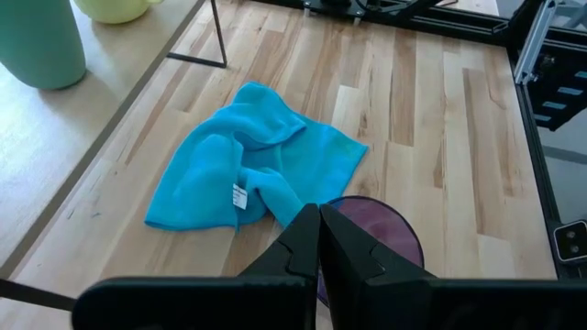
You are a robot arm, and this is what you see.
what's the forward distance to the blue cloth at <260, 148> from the fingertips along the approach axis
Give it in millimetres.
303 mm
Operator question: is the blue cloth at <260, 148> to the gripper's left in this view? Answer yes or no.
yes
